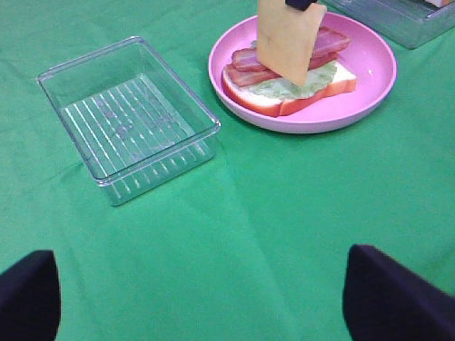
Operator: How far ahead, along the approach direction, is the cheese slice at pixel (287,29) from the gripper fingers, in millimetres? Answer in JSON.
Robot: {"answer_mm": 355}
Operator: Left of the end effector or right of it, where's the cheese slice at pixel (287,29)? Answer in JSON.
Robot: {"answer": "right"}
